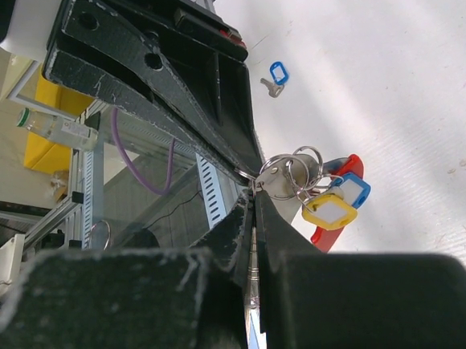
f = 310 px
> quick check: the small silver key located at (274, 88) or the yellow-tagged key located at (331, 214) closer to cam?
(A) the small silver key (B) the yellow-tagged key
B
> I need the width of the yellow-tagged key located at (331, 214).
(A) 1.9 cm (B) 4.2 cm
A
